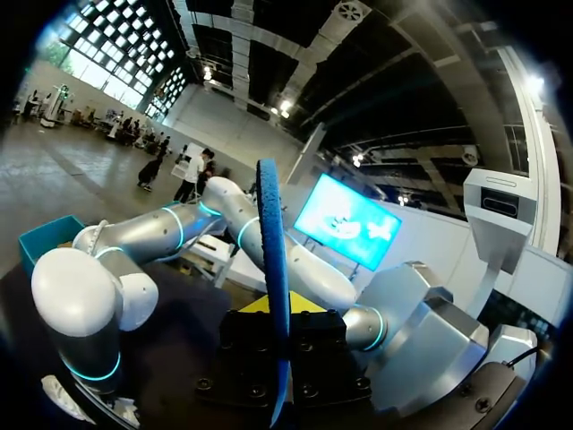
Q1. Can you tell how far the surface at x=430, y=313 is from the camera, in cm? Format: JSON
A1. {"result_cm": 24.3}

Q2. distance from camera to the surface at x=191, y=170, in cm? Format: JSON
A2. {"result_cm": 383.1}

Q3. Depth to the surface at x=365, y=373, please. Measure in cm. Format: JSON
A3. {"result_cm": 33.1}

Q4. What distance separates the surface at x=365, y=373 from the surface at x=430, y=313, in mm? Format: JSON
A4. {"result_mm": 244}

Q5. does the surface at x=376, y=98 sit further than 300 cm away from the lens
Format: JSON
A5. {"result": true}

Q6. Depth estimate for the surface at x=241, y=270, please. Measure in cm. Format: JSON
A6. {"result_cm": 275.9}

